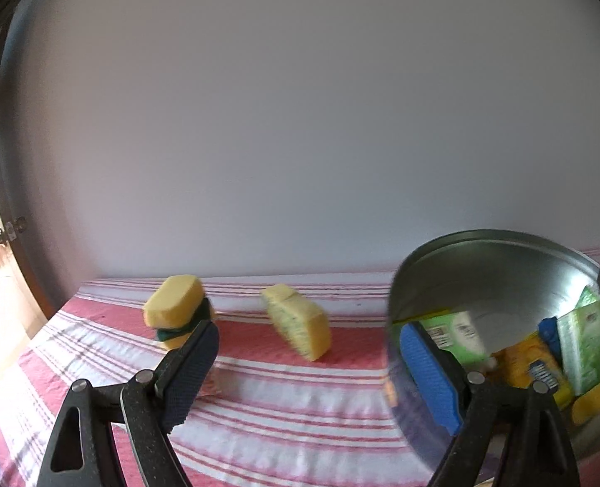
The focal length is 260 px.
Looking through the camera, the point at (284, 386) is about 0.189 m away.
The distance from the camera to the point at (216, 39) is 0.220 m.
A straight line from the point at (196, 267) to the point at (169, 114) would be 0.231 m long.
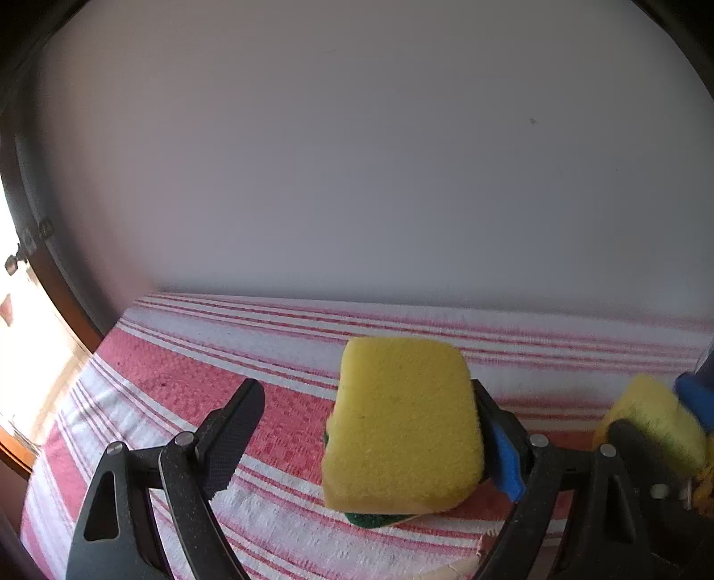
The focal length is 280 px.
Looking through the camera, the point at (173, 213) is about 0.228 m away.
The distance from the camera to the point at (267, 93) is 0.134 m.
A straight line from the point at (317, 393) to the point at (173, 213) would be 0.233 m long.
